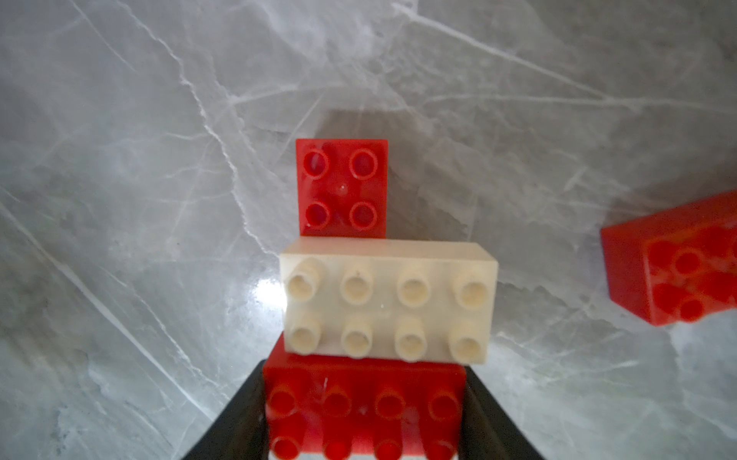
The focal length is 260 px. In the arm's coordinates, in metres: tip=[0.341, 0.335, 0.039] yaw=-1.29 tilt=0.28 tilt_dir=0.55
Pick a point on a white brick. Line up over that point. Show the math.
White brick: at (392, 299)
Going straight down, the gripper lands at: (367, 376)
Gap right in the picture ≈ 0.008 m
Gap up in the picture ≈ 0.033 m
Picture right, in the arm's axes = (cos(yaw), sin(yaw)) = (cos(-1.29), sin(-1.29)) = (0.277, -0.961)
Picture up, in the arm's axes = (-sin(yaw), cos(yaw)) = (0.961, 0.277)
Move = gap right × picture right + gap up × picture up = 0.008 × (0.277, -0.961) + 0.033 × (0.961, 0.277) = (0.034, 0.001) m
Target = tip + move = (0.341, 0.335) + (0.034, 0.001) = (0.375, 0.336) m
Length of the move = √(0.034² + 0.001²) = 0.034 m
Lined up already (within 0.02 m)? 0.034 ≥ 0.02, so no
